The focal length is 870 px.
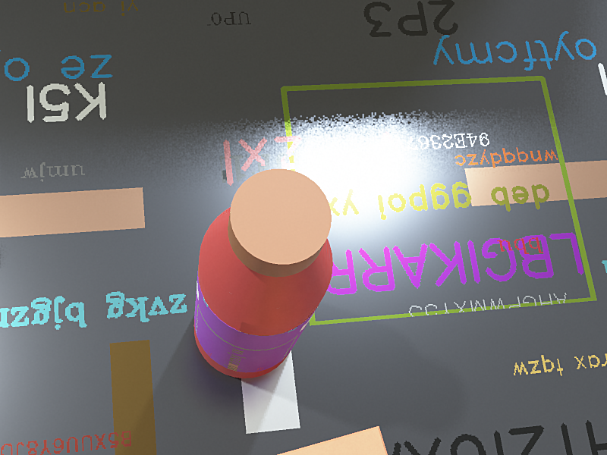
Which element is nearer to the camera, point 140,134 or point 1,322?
point 1,322

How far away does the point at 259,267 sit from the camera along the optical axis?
0.838ft

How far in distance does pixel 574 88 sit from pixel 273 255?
269mm

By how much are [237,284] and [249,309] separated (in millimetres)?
12

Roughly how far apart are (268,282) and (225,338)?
6.0cm

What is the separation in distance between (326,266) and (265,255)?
0.043 meters

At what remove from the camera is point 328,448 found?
325mm

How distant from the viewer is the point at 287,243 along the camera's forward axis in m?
0.252

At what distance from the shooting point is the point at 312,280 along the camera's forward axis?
0.279 metres

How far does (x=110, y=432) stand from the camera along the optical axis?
0.367 meters

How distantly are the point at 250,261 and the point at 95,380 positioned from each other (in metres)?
0.150

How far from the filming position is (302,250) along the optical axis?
0.252m

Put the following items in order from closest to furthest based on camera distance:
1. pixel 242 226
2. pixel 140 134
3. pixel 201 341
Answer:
pixel 242 226 < pixel 201 341 < pixel 140 134

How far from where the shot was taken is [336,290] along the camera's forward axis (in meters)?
0.402

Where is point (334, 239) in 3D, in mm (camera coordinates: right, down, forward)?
(15, 6, 410)

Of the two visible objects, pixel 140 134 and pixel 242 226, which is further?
pixel 140 134

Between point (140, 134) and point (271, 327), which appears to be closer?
point (271, 327)

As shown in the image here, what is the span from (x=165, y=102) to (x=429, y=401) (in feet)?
0.619

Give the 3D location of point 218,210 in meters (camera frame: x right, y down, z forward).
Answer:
(-0.040, -0.008, 0.407)

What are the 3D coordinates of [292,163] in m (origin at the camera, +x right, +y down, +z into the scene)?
(-0.005, -0.031, 0.421)

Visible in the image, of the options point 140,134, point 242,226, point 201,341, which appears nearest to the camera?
point 242,226

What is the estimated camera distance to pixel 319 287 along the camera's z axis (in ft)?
0.942

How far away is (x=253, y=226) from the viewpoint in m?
0.252
